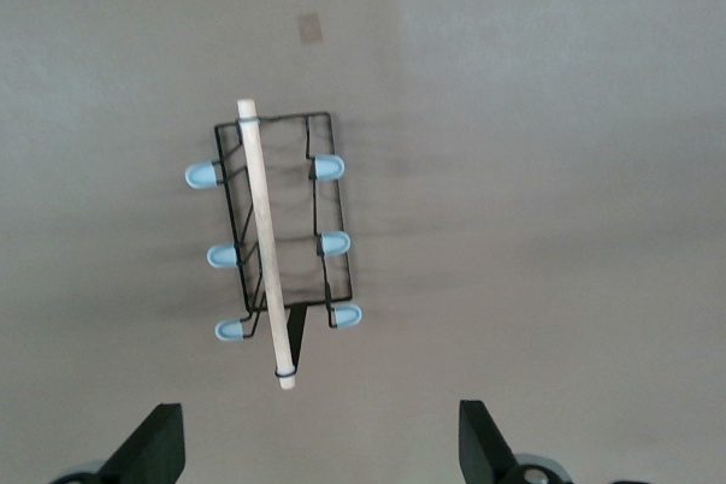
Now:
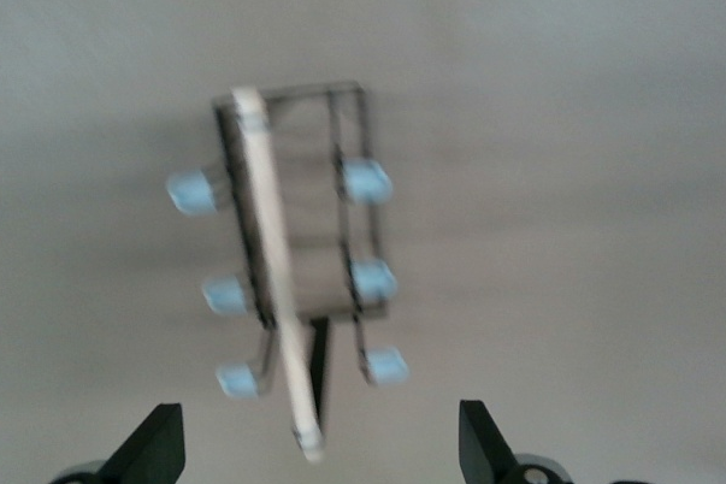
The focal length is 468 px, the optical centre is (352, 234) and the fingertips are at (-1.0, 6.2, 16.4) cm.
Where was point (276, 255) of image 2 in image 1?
[264, 223]
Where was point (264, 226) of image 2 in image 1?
[256, 200]
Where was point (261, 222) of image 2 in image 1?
[254, 197]
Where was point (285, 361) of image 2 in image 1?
[270, 311]
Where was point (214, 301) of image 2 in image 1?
[212, 257]
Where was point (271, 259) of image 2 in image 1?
[261, 224]
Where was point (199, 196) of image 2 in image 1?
[206, 176]
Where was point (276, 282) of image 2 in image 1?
[264, 243]
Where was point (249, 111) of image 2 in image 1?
[248, 116]
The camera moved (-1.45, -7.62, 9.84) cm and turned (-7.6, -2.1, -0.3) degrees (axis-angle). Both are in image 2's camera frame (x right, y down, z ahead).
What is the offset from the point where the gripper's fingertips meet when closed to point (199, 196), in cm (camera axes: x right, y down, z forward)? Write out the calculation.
Match in image 1: (206, 176)
Lens distortion: small
With the camera's turn undone = (206, 176) rotated by (7.6, 2.1, 0.3) degrees = (222, 112)
Shift in y = 112 - 196 = -84 px
Pixels from centre = 112 - 234 = -122 px
Depth = (focal length * move down - pixels from centre * move ahead) / shift = (468 * (-7.62) - (-122) * 9.84) / (-84) = (-3566.16 - (-1200.48)) / (-84) = -2365.68 / (-84) = 28.2 cm
Right of the camera = (x - centre x) * depth / focal length = (199 - 352) * 28.2 / 468 = -9.2 cm
Down from the camera = (y - centre y) * depth / focal length = (196 - 234) * 28.2 / 468 = -2.3 cm
Offset = (right, down, depth) - fingertips = (-9.2, -2.3, 28.2) - (-1.0, 6.2, 16.4) = (-8.2, -8.5, 11.8) cm
Between the fingers? no
